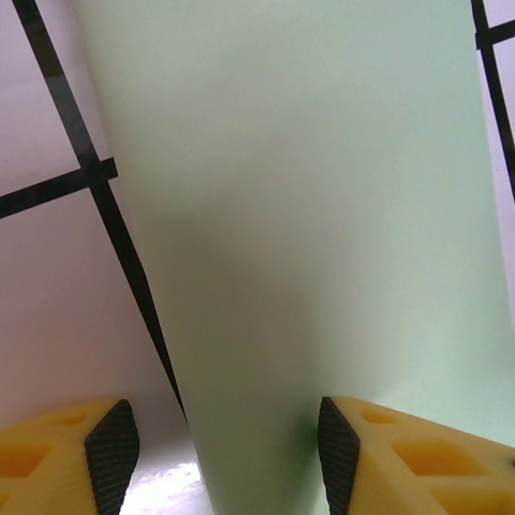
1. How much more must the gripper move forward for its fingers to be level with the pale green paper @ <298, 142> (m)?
About 0.028 m.
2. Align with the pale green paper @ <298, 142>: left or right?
Right.
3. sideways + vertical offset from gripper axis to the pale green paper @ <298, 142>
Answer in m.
0.017 m to the right, 0.054 m up.
